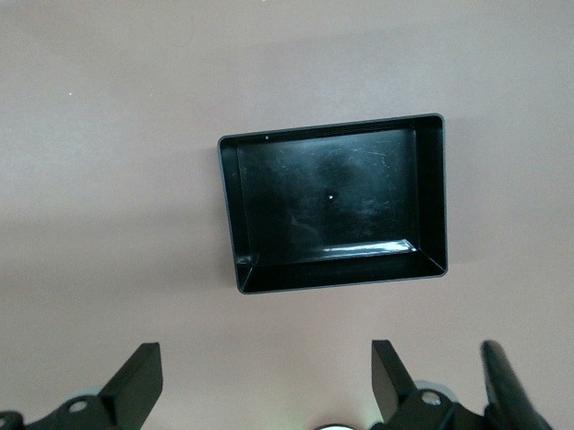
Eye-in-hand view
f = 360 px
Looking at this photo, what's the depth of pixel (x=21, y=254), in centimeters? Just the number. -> 67
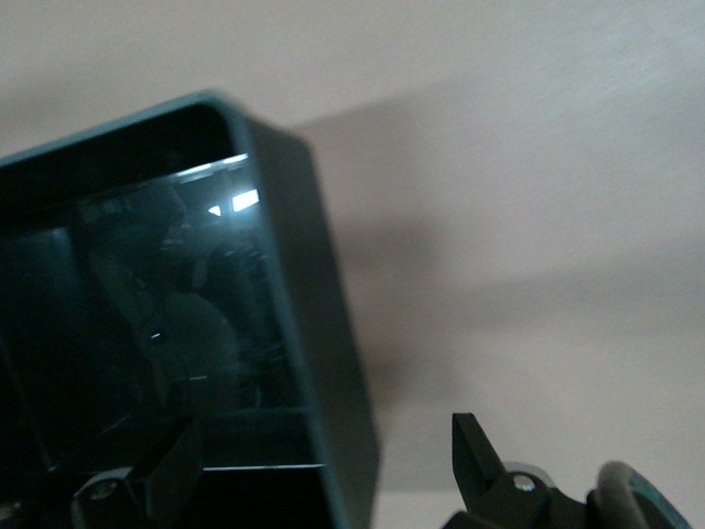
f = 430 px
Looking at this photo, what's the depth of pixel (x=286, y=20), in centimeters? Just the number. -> 24
